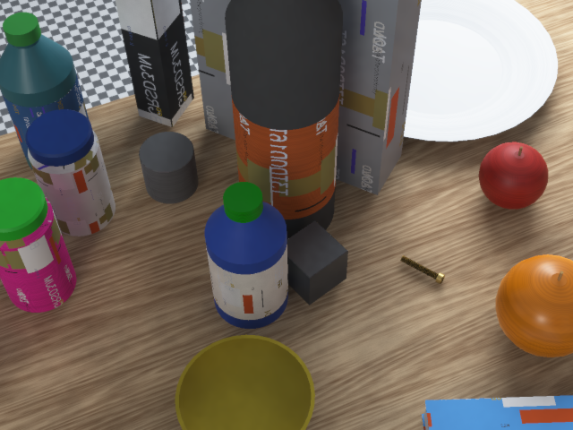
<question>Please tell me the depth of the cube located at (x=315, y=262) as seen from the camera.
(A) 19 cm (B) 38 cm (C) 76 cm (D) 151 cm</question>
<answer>(C)</answer>
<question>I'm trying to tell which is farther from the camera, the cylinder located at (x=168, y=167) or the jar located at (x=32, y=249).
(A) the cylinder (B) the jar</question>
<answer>(A)</answer>
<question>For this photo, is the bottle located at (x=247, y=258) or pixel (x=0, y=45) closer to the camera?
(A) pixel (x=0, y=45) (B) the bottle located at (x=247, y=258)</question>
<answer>(B)</answer>
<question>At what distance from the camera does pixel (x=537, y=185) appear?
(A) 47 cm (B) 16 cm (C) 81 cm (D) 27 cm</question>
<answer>(C)</answer>
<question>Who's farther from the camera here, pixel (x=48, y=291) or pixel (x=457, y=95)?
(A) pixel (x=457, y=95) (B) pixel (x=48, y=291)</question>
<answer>(A)</answer>
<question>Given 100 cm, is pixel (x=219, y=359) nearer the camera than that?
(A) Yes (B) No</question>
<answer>(A)</answer>
